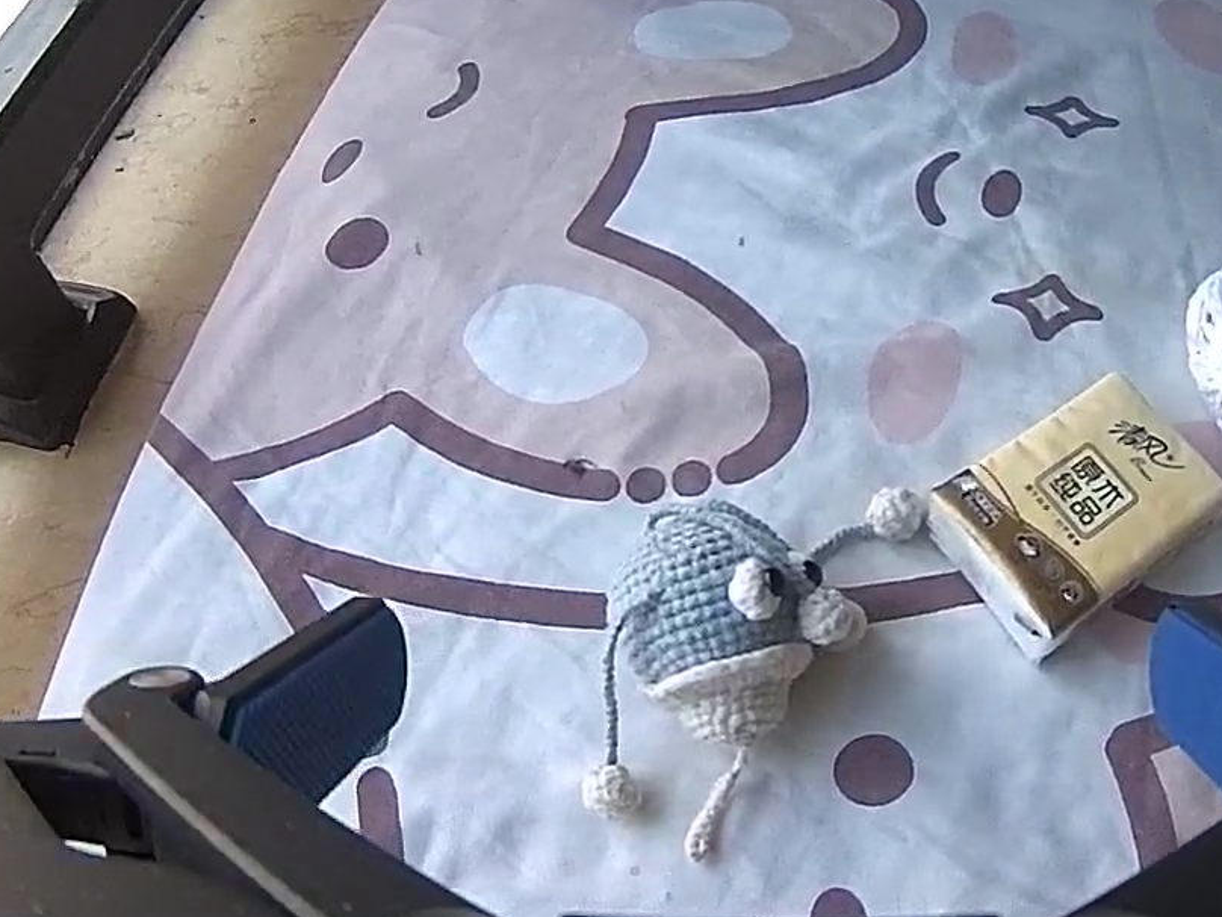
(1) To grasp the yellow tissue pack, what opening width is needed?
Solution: Approx. 5 centimeters.
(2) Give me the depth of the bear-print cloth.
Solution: Approx. 41 centimeters.
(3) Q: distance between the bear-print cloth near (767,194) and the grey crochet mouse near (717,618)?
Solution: Approx. 19 centimeters.
